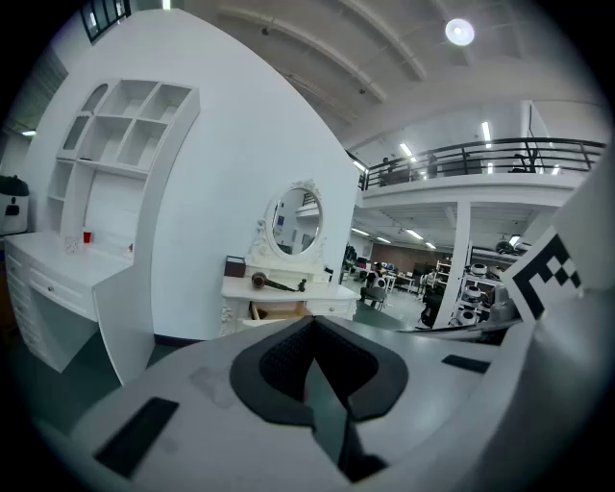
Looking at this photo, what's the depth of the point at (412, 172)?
About 2.78 m
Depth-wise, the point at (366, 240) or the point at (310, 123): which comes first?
The point at (310, 123)
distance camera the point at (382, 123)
About 3.18 m
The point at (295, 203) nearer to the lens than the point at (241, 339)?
No
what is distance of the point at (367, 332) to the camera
About 0.08 m
